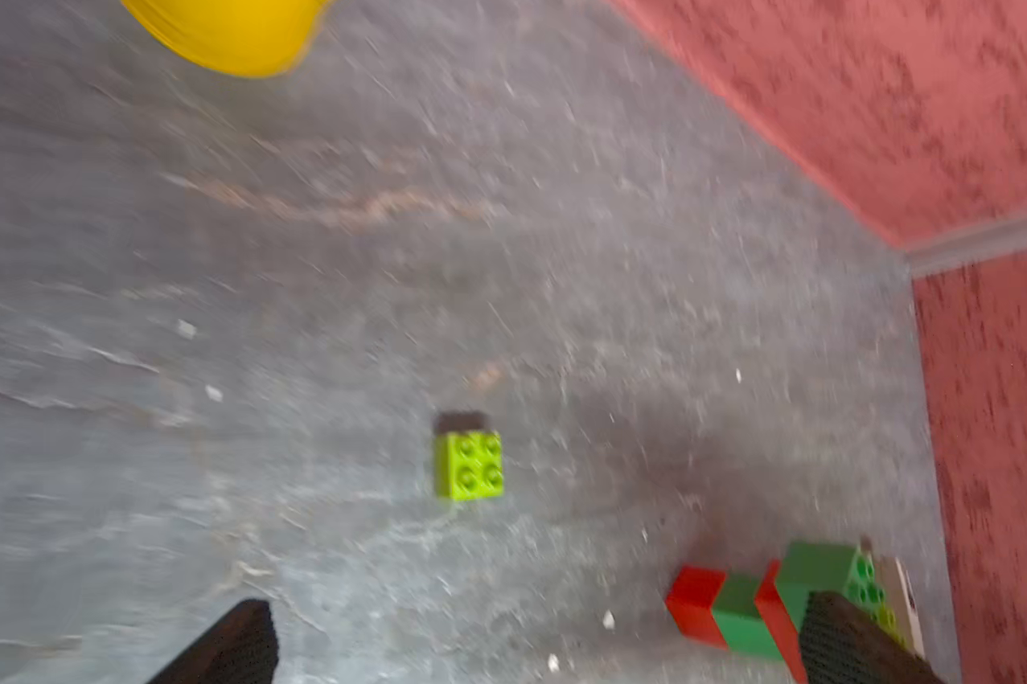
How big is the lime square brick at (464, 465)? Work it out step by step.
True span ≈ 3.6 cm
Edge pixels: (435, 467), (502, 464)
Apparent span = √((502 − 435)² + (467 − 464)²) = 67 px
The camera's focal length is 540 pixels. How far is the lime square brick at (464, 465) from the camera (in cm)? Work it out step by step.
Depth = focal length × true span ÷ apparent span = 540 × 3.6 ÷ 67 = 29.0 cm
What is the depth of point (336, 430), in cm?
27.1
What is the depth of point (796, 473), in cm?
52.5
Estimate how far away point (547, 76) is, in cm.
42.4
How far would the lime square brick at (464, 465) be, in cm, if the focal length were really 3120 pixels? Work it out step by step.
Depth = focal length × true span ÷ apparent span = 3120 × 3.6 ÷ 67 = 167.6 cm
